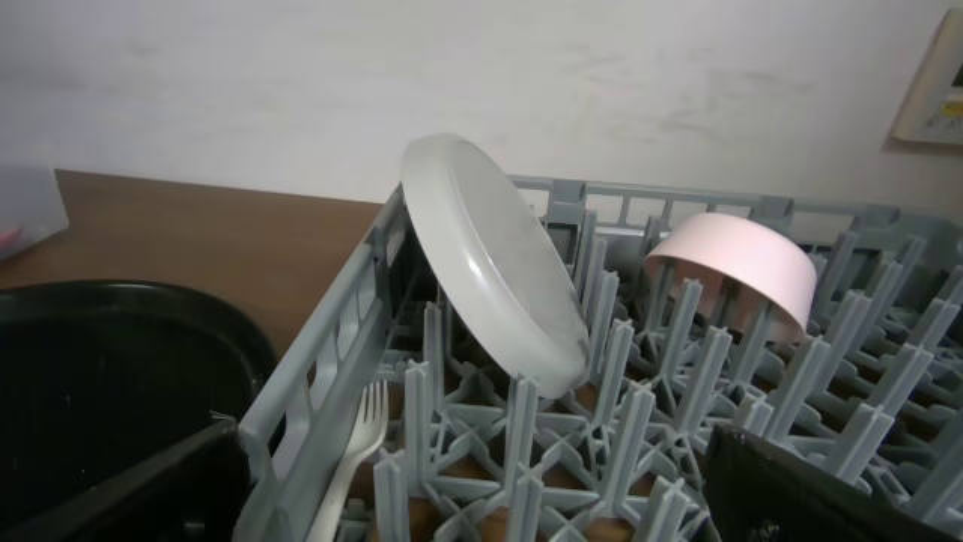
the black tray at (131, 356) offset from gripper (L/R) - Left by 10.3 in.
measured fingertip distance to the fork - 8.1 in.
the black tray at (131, 356) forward separation from the fingertips along the gripper's axis - 9.0 in.
